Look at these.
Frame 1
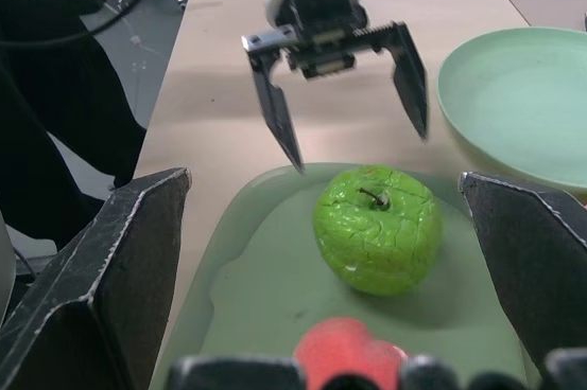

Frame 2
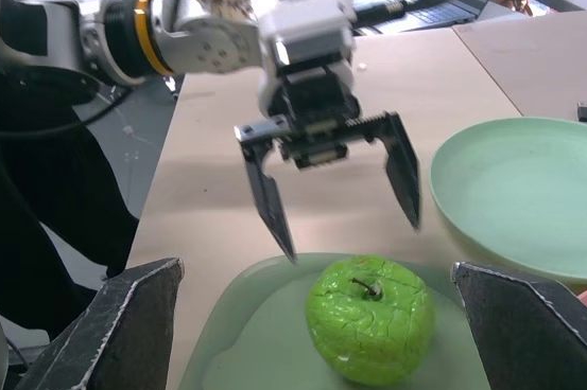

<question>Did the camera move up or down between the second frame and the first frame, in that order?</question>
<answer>down</answer>
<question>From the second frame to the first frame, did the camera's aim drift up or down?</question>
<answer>down</answer>
